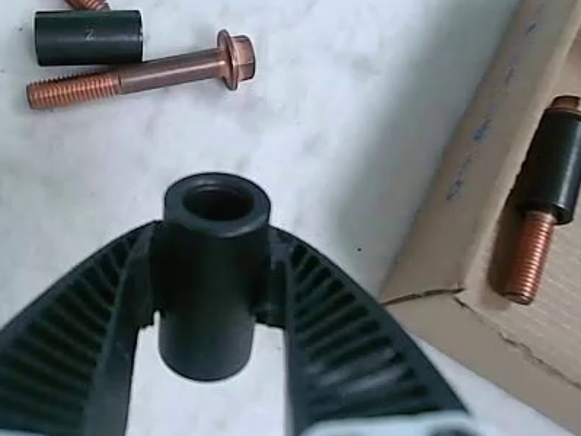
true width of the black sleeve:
0.020 meters
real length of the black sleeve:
0.041 meters
